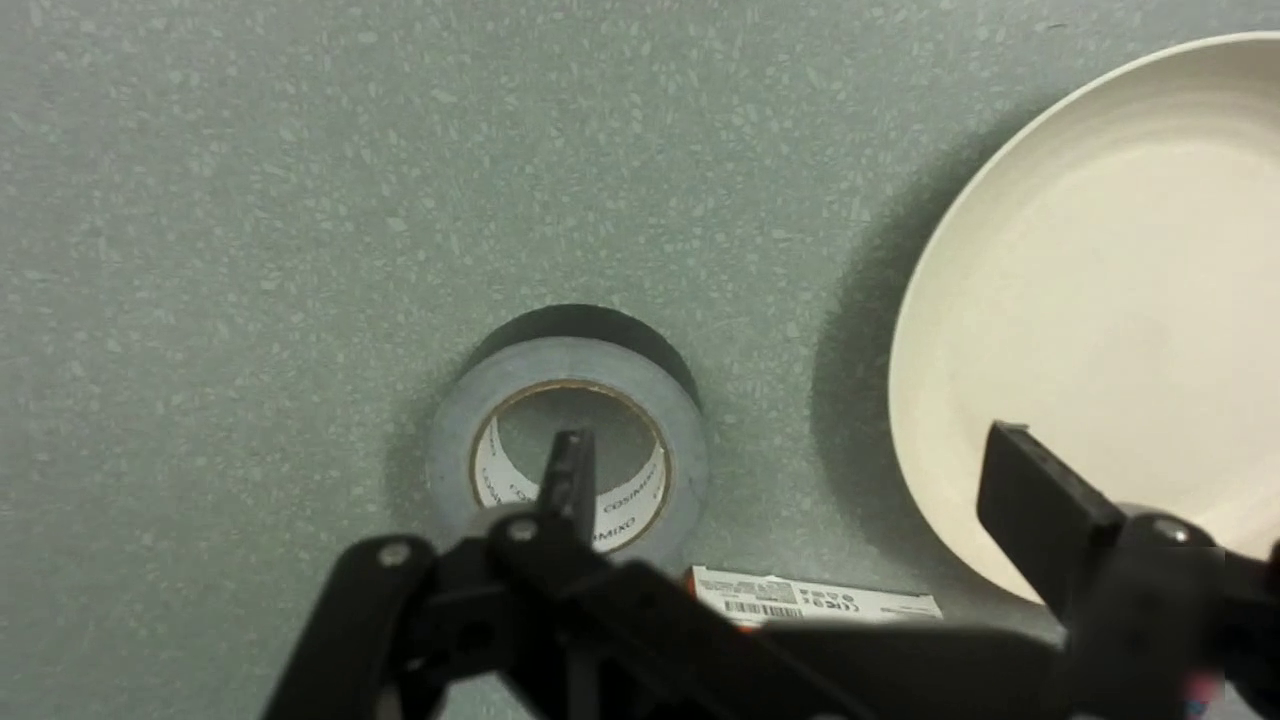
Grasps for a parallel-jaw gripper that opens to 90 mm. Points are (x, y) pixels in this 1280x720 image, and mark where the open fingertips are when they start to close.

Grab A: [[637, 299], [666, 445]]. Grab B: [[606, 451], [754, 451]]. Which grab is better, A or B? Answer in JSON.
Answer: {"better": "B", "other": "finger_hits_object"}

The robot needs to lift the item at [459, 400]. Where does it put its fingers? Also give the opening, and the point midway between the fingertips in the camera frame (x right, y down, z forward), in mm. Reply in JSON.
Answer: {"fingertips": [[564, 262], [564, 422]], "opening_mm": 70, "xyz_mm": [-32, -7, 305]}

